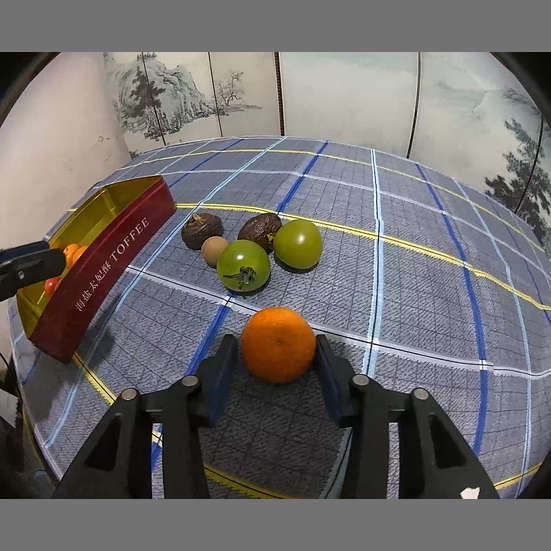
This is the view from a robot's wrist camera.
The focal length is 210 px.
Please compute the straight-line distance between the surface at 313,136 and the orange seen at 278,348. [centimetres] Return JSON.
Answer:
{"value_cm": 83.7}
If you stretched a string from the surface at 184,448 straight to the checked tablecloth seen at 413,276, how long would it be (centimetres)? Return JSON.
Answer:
{"value_cm": 18.9}
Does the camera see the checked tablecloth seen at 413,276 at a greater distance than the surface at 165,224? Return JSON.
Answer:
{"value": false}
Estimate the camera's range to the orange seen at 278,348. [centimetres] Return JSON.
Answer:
{"value_cm": 9.5}
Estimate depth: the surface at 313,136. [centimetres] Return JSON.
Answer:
{"value_cm": 65.6}
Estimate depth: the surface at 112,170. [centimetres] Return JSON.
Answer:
{"value_cm": 117.6}
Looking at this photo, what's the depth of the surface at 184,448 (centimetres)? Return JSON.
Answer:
{"value_cm": 4.3}
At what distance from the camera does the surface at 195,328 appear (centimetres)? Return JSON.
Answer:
{"value_cm": 13.8}
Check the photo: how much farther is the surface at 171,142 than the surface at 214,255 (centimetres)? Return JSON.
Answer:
{"value_cm": 91.2}
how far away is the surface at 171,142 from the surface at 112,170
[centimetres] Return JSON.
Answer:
{"value_cm": 65.3}
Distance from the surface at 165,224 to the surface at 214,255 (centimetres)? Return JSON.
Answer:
{"value_cm": 11.4}
